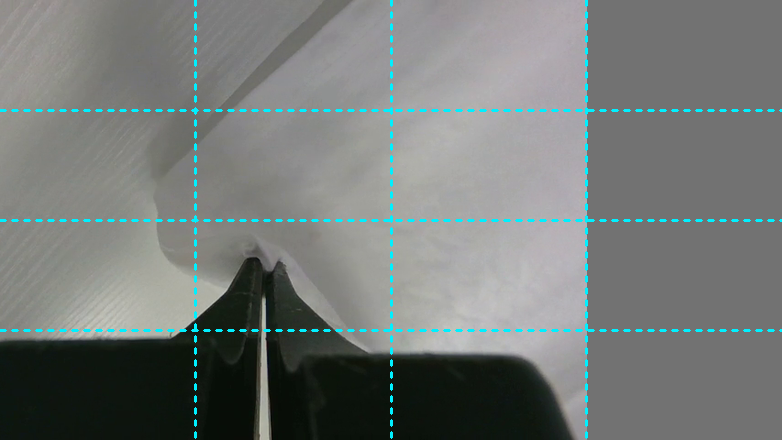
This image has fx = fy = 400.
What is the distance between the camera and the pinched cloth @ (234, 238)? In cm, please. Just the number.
20.3

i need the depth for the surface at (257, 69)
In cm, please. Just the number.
16.3

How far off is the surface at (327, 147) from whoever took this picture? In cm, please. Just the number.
19.1

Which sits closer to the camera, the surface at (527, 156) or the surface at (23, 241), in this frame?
surface at (23, 241)

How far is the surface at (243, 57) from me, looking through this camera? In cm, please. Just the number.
15.9

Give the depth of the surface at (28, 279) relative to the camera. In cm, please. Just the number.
18.4

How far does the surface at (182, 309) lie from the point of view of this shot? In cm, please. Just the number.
22.1

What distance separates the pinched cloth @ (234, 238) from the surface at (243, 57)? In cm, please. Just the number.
8.8

